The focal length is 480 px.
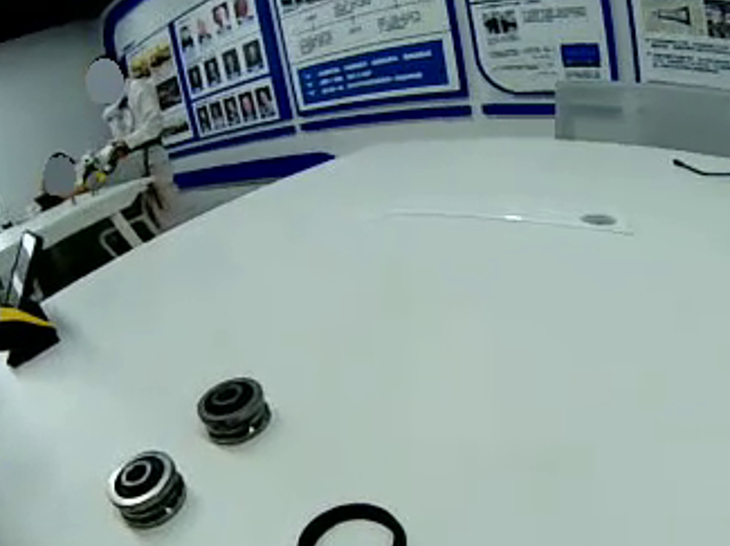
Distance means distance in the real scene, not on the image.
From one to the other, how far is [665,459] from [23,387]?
0.524m

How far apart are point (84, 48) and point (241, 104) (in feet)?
6.884

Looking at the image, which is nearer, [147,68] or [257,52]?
[257,52]

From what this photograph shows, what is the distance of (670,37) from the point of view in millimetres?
1543

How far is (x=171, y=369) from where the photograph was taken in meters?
0.349

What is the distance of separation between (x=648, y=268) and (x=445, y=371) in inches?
8.83

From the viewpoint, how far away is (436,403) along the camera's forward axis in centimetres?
25.7

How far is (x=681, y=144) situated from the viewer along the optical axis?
86.5cm

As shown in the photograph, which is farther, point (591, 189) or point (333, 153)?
point (333, 153)

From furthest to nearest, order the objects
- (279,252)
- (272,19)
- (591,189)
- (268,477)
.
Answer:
(272,19) > (591,189) > (279,252) > (268,477)

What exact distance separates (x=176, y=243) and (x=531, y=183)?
556 mm

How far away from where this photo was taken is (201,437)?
0.869 ft

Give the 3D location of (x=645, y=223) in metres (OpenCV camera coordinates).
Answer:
(0.311, -0.067, 0.466)

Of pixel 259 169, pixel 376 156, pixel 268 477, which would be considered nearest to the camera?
pixel 268 477

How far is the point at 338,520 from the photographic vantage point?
0.190 metres

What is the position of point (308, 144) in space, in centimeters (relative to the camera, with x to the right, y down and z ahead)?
(-36.4, -84.2, 301.8)

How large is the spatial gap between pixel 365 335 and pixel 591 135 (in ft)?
2.981

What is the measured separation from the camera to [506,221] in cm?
52.4

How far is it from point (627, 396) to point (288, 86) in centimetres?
302.0

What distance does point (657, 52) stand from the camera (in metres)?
1.616

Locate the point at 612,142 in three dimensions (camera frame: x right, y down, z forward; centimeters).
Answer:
(55.4, -31.8, 95.9)

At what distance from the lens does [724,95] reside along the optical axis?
2.571 feet

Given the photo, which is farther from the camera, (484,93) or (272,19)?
(272,19)
